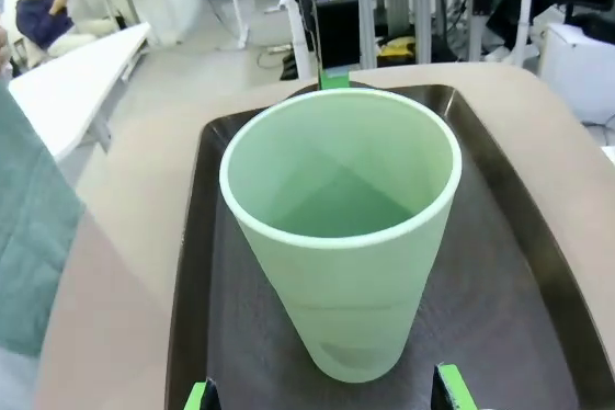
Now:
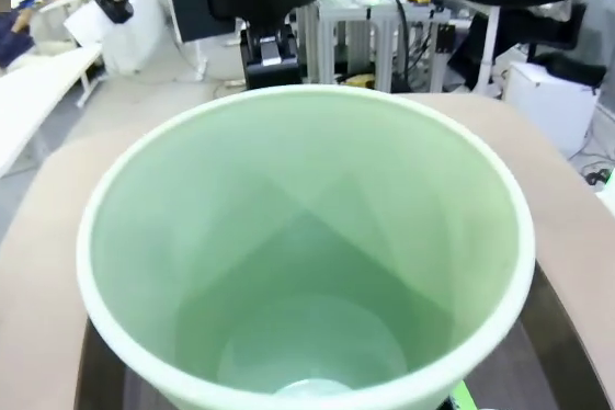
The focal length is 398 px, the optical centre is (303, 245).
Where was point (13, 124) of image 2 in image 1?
[75, 104]
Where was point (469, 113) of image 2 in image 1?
[493, 80]
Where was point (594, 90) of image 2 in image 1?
out of view
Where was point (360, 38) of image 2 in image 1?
[398, 2]
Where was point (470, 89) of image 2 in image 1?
[510, 50]
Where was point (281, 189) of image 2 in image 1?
[331, 152]
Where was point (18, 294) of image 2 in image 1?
[108, 247]
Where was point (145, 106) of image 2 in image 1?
[190, 76]
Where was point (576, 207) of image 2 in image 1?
[584, 165]
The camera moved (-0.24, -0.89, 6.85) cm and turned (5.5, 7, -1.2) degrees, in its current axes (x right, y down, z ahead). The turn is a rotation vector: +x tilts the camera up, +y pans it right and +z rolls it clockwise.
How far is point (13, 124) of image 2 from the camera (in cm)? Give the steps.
In image 1: (75, 104)
Lens distortion: too large to triangulate
Depth by eye ≈ 54.7 cm
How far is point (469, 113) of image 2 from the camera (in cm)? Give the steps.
In image 1: (493, 80)
Lens distortion: too large to triangulate
Depth by eye ≈ 43.2 cm
